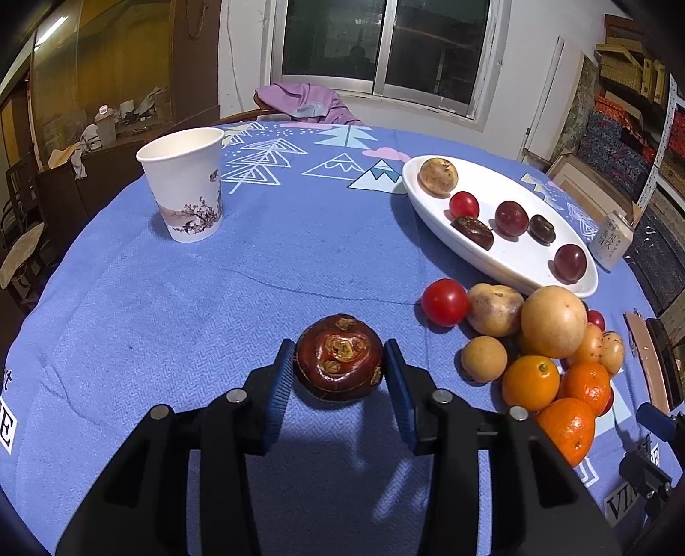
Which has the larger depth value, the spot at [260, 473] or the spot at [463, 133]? spot at [463, 133]
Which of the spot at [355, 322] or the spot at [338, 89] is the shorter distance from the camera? spot at [355, 322]
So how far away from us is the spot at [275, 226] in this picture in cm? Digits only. 22.1
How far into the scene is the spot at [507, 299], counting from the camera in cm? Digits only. 14.5
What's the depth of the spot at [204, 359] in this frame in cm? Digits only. 13.0
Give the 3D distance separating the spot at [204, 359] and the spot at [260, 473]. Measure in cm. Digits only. 7.0
